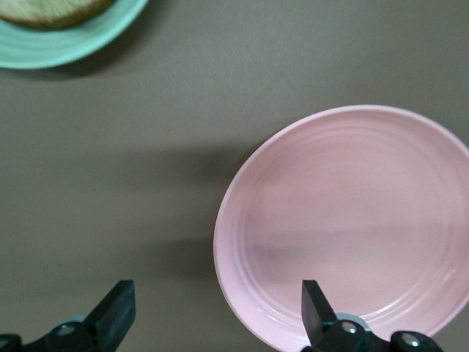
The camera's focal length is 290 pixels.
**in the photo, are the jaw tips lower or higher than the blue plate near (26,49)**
The jaw tips are lower in the photo.

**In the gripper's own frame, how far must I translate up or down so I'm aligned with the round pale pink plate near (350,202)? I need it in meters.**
The up/down offset of the round pale pink plate near (350,202) from the tool axis, in the gripper's own frame, is 0.040 m up.

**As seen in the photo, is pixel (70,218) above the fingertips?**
Yes.

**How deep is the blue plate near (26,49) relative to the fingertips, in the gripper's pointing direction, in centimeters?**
Around 3.0 cm forward.

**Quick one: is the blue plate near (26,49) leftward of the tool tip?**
Yes.

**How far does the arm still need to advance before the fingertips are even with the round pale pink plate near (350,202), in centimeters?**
Something like 5.4 cm.

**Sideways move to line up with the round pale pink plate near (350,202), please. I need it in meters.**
For the round pale pink plate near (350,202): 0.096 m right.

